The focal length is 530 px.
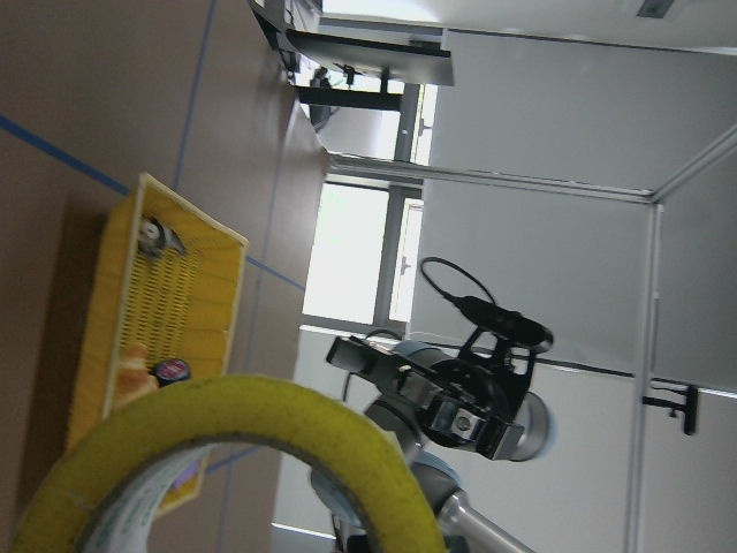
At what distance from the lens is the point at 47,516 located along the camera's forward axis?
4.11 inches

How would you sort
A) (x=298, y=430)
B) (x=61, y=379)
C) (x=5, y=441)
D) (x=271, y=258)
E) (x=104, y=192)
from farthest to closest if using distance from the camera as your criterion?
(x=271, y=258) → (x=104, y=192) → (x=61, y=379) → (x=5, y=441) → (x=298, y=430)

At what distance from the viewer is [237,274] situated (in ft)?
2.198

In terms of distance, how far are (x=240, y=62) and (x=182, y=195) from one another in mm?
216

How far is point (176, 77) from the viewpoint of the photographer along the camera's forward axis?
0.598m

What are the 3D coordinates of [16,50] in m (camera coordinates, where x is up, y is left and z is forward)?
(0.183, 0.282, 0.425)

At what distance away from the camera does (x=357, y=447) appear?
0.108m

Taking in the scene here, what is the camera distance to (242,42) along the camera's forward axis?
2.356 feet

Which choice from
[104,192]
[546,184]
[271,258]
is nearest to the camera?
[104,192]

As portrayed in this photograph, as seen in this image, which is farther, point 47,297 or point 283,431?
point 47,297

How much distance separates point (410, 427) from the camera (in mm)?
445

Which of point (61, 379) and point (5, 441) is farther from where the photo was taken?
point (61, 379)

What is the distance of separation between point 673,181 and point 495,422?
1.319m

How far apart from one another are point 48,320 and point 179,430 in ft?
1.427

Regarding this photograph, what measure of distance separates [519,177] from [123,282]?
142.8 centimetres

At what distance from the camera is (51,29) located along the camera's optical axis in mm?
452

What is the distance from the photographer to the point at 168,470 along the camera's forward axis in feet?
0.382

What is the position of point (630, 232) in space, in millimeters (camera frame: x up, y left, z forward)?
(145, -812, 1657)

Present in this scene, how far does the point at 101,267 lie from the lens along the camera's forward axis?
51.0 centimetres

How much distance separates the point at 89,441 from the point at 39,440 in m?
0.440

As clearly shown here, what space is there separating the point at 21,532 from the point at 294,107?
2.710ft

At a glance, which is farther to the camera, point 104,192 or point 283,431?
point 104,192

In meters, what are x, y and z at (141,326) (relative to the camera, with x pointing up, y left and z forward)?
(-0.052, 0.246, 0.578)
